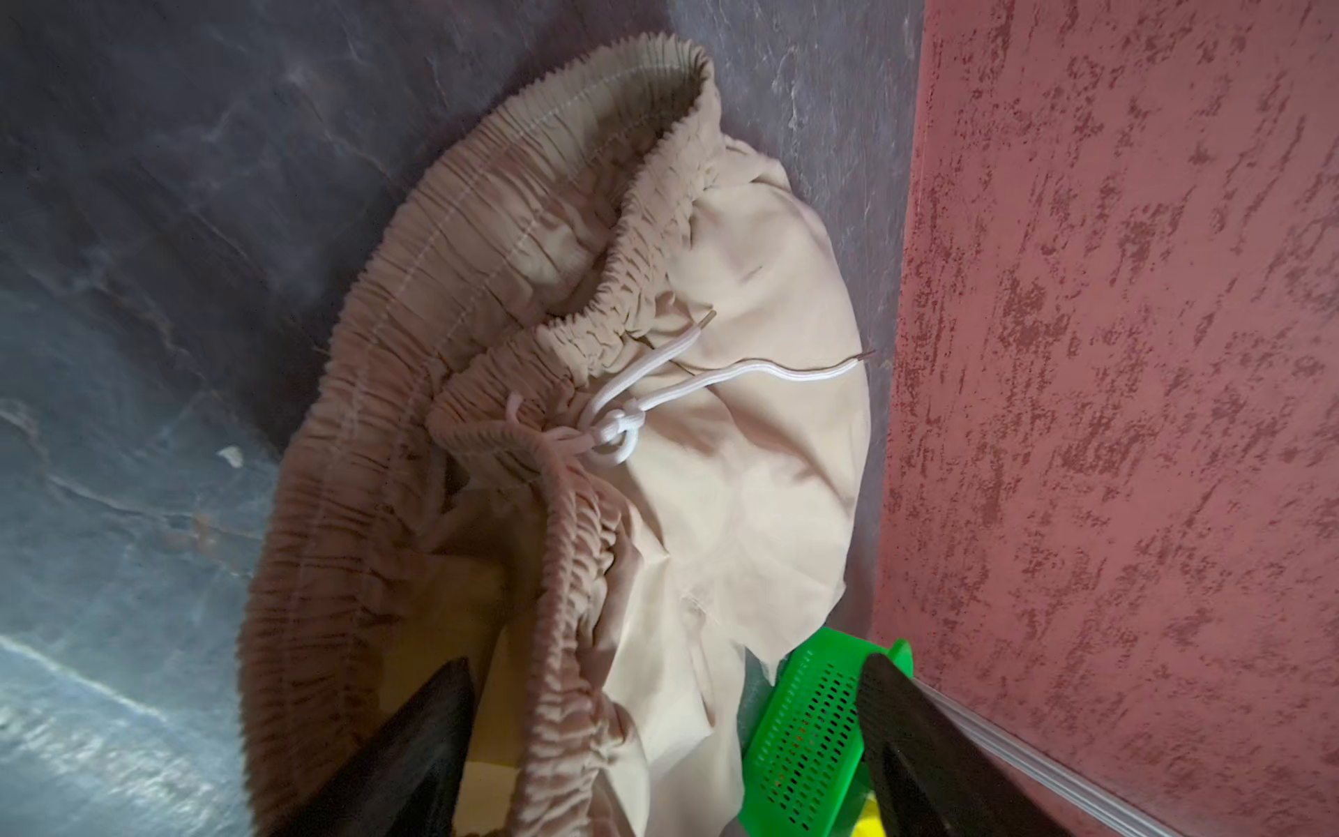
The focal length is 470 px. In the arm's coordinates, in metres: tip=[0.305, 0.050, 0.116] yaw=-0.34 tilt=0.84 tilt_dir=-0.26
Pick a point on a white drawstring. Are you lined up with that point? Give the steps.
White drawstring: pixel (579, 440)
Going straight down, the gripper lands at: (422, 489)
Gap right in the picture ≈ 0.048 m
Gap up in the picture ≈ 0.008 m
Picture right, in the arm's axes = (cos(yaw), sin(yaw)) = (cos(-0.34), sin(-0.34)) = (0.943, -0.333)
Picture up, in the arm's axes = (-sin(yaw), cos(yaw)) = (0.333, 0.943)
Move = gap right × picture right + gap up × picture up = 0.048 × (0.943, -0.333) + 0.008 × (0.333, 0.943) = (0.048, -0.008) m
New position = tip + move = (0.305, 0.050) + (0.048, -0.008) = (0.353, 0.042) m
Distance to move = √(0.048² + (-0.008)²) = 0.049 m
Lined up (within 0.02 m)? 0.049 ≥ 0.02, so no
